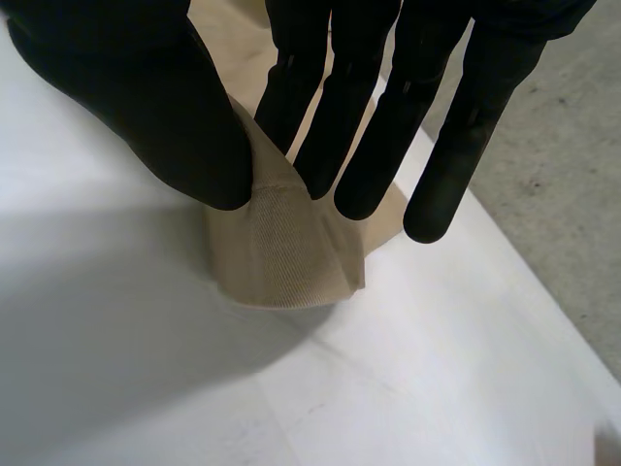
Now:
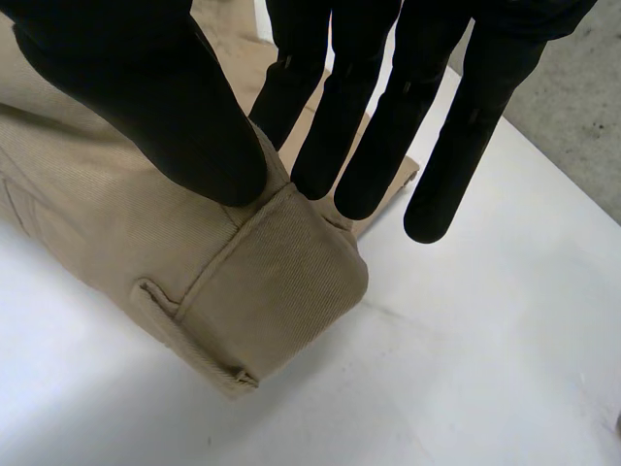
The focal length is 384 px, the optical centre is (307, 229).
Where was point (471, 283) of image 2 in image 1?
[424, 324]
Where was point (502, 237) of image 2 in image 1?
[452, 275]
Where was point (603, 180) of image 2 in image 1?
[533, 238]
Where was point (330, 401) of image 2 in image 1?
out of view
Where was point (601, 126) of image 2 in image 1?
[536, 184]
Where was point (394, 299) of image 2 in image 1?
[331, 331]
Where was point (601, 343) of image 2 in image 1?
[550, 414]
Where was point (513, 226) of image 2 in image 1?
[461, 266]
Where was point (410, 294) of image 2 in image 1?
[353, 327]
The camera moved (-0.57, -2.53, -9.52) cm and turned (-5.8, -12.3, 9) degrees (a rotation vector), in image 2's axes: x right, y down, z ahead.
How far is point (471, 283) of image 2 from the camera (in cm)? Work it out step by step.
Same point in image 1: (424, 324)
Lens distortion: small
Corrected for the turn = (424, 324) rotated by (5.8, 12.3, -9) degrees = (531, 263)
Shift in x = 531 − 471 = 60 px
Pixels from centre = 531 − 307 = 224 px
Depth = (focal length × move right − pixels from centre × move ahead) ÷ shift = (384 × (-0.57) − 224 × (-9.52)) ÷ 60 = (-218.88 − (-2132.48)) ÷ 60 = 1913.6 ÷ 60 = 31.9 cm
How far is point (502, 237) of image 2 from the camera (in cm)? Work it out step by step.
Same point in image 1: (452, 275)
Lens distortion: small
Corrected for the turn = (452, 275) rotated by (5.8, 12.3, -9) degrees = (558, 206)
Shift in x = 558 − 502 = 56 px
Pixels from centre = 558 − 307 = 251 px
Depth = (focal length × move right − pixels from centre × move ahead) ÷ shift = (384 × (-0.57) − 251 × (-9.52)) ÷ 56 = (-218.88 − (-2389.52)) ÷ 56 = 2170.64 ÷ 56 = 38.8 cm
